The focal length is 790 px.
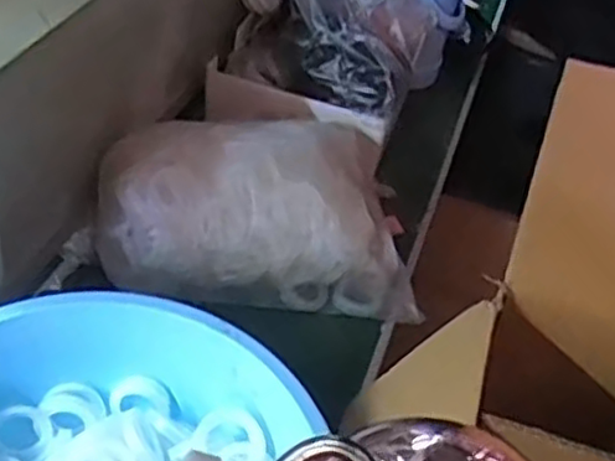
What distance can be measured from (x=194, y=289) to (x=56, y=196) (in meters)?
0.17

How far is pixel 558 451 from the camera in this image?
53.2 centimetres

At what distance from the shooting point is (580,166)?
0.62 metres

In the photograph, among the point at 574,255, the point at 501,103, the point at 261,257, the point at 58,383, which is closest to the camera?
the point at 574,255

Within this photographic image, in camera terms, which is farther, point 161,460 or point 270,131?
point 270,131

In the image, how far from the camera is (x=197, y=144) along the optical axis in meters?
0.81

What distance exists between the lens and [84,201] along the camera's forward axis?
82.4cm

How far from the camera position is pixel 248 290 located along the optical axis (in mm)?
850

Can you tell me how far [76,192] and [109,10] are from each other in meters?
0.19

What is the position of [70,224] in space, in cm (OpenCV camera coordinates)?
(-24.6, -0.6, 80.8)

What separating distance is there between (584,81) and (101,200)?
488mm

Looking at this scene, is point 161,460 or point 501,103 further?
point 501,103

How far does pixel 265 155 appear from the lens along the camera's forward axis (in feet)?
2.73

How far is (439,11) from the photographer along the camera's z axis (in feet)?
3.79

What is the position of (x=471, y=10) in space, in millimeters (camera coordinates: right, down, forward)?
(288, -387, 1405)

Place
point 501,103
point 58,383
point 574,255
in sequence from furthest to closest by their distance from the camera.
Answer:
point 501,103, point 58,383, point 574,255

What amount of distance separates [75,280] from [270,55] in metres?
0.38

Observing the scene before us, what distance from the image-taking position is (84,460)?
0.62m

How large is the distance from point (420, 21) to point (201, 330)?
0.65 m

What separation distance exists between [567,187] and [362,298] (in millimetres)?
319

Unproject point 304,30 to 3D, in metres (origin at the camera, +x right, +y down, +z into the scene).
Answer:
(-0.004, -0.257, 1.015)

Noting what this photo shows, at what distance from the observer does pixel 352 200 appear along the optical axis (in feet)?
2.80

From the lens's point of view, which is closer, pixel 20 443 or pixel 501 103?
pixel 20 443
